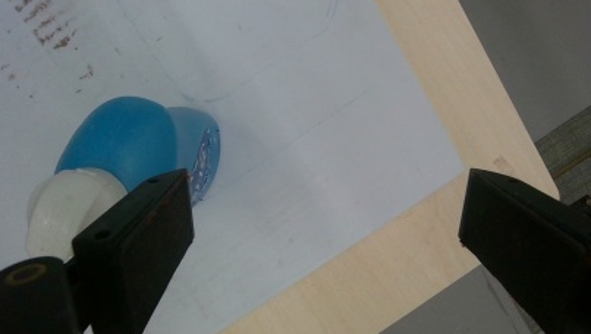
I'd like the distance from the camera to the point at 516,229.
0.075 meters
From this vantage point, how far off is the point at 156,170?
0.146 meters
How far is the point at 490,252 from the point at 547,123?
1.318 meters
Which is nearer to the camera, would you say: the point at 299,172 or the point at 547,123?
the point at 299,172
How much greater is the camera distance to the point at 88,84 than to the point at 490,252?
0.207 meters
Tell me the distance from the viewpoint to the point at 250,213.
0.319 meters
